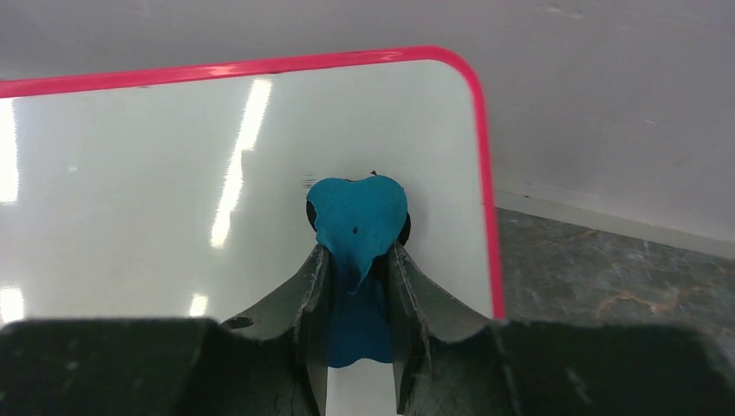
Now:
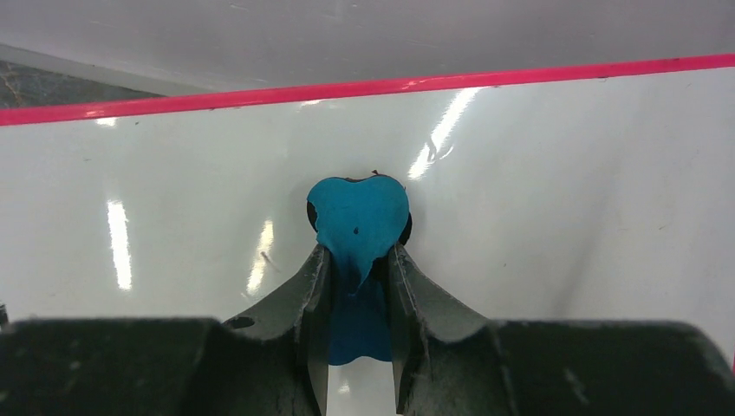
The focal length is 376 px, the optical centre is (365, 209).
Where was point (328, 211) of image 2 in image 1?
moved
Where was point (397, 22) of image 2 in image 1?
[210, 20]
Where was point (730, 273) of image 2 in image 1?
hidden
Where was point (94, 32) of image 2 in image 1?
out of view
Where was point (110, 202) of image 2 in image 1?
out of view
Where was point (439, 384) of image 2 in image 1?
on the gripper
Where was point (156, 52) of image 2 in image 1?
out of view
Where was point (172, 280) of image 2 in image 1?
out of view
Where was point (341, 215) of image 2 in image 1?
moved
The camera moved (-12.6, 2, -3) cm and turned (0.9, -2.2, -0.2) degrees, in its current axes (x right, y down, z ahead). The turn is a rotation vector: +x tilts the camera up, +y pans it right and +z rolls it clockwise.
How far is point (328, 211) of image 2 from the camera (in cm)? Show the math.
Match in image 1: it moved, so can't triangulate
Depth ≈ 13.4 cm
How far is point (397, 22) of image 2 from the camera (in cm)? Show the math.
Match in image 1: (210, 20)
Lens distortion: small
With the camera's turn undone = (210, 20) rotated by (-0.9, 2.2, 0.2) degrees = (228, 30)
Parallax in x = 228 - 397 = -169 px
Pixels from centre = 228 - 365 = -137 px
Depth = (focal length × move right - pixels from centre × move ahead) / parallax = (376 × (-12.6) - (-137) × (-3)) / (-169) = (-4737.6 - 411) / (-169) = -5148.6 / (-169) = 30.5 cm
